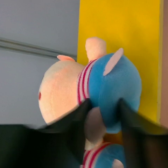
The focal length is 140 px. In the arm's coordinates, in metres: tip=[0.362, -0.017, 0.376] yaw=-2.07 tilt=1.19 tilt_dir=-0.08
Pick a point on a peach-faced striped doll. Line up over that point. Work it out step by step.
Peach-faced striped doll: at (111, 80)
Going straight down, the gripper lands at: (142, 102)
Offset right in the picture ≈ 0.028 m, after correcting for the viewing angle (in raw pixels, the point is left of the landing spot)
Offset up in the picture ≈ 0.018 m
Picture right, in the arm's axes = (cos(yaw), sin(yaw)) = (cos(-2.07), sin(-2.07)) = (-0.479, -0.878)
Picture up, in the arm's axes = (-sin(yaw), cos(yaw)) = (0.878, -0.479)
Move = offset right × picture right + offset up × picture up = 0.028 × (-0.479, -0.878) + 0.018 × (0.878, -0.479) = (0.002, -0.033) m
New position = tip + move = (0.362, -0.017) + (0.002, -0.033) = (0.364, -0.050) m
Length of the move = √(0.002² + (-0.033)²) = 0.033 m
Lined up before the move (within 0.02 m)? 0.033 ≥ 0.02, so no
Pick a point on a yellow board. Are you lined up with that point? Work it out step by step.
Yellow board: at (136, 28)
Going straight down, the gripper lands at: (142, 102)
Offset right in the picture ≈ -0.002 m
Offset up in the picture ≈ 0.117 m
Picture right, in the arm's axes = (cos(yaw), sin(yaw)) = (cos(-2.07), sin(-2.07)) = (-0.479, -0.878)
Picture up, in the arm's axes = (-sin(yaw), cos(yaw)) = (0.878, -0.479)
Move = offset right × picture right + offset up × picture up = -0.002 × (-0.479, -0.878) + 0.117 × (0.878, -0.479) = (0.104, -0.054) m
New position = tip + move = (0.362, -0.017) + (0.104, -0.054) = (0.466, -0.071) m
Length of the move = √(0.104² + (-0.054)²) = 0.117 m
Lined up (within 0.02 m)? 0.117 ≥ 0.02, so no
